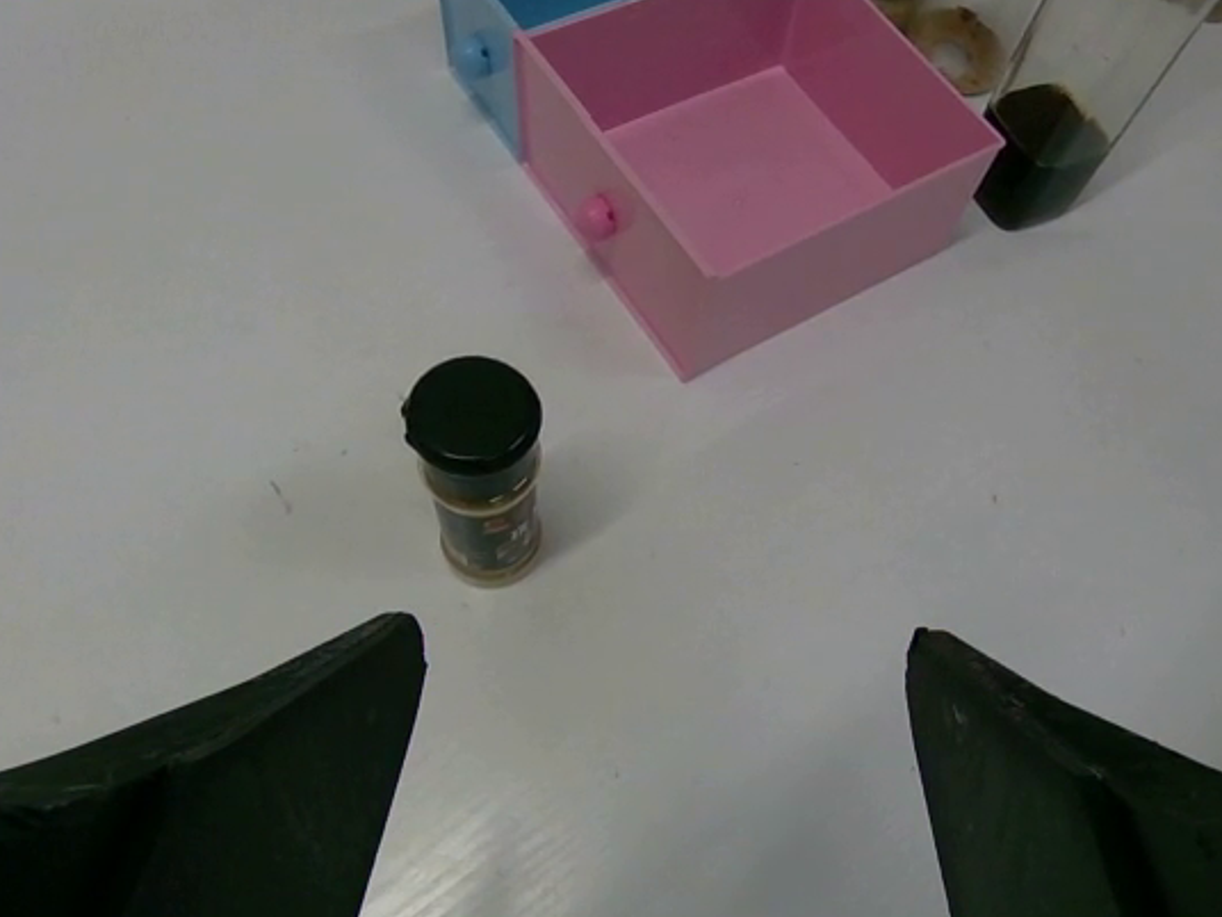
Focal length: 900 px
From where the picture was taken, the short black-capped jar is about 269 mm away.
A gripper closing on the short black-capped jar needs an opening of about 35 mm.
As the crow flies, the pink tray located at column 748, row 149 to the short black-capped jar located at column 475, row 416 is 274 mm.
